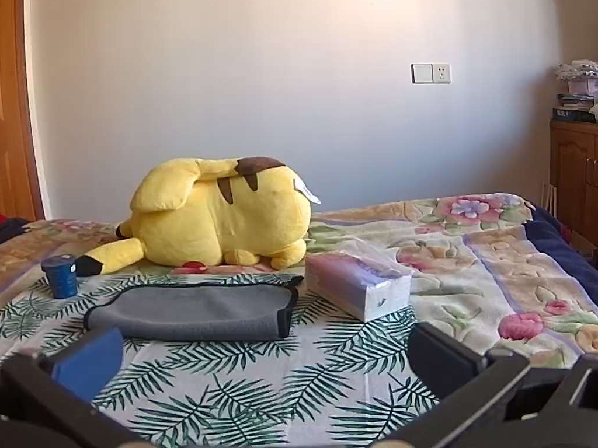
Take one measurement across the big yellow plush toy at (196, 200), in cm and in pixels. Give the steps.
Real size ≈ 21.6 cm
Edge pixels: (195, 158), (198, 261)
Size in pixels = sqrt((198 - 195)^2 + (261 - 158)^2) = 103 px
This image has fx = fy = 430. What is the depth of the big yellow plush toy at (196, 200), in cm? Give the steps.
Distance from the camera = focal length * real size / size in pixels = 430 * 21.6 / 103 = 90.2 cm
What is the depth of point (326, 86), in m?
1.764
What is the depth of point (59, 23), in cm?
183.0
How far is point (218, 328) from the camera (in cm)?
55.4
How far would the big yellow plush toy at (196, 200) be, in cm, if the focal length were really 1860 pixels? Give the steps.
Distance from the camera = focal length * real size / size in pixels = 1860 * 21.6 / 103 = 390.1 cm
